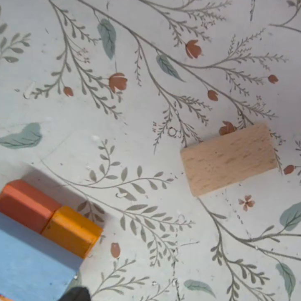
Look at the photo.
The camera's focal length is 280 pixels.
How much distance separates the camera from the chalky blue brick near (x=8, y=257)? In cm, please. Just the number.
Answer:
16.6
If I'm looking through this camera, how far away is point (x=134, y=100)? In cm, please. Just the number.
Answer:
18.8
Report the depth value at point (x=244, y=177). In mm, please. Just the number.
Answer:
171
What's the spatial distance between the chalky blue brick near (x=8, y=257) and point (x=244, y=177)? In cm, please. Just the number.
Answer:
13.7
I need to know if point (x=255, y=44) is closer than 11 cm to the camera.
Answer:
Nope
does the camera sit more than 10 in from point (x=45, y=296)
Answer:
Nope
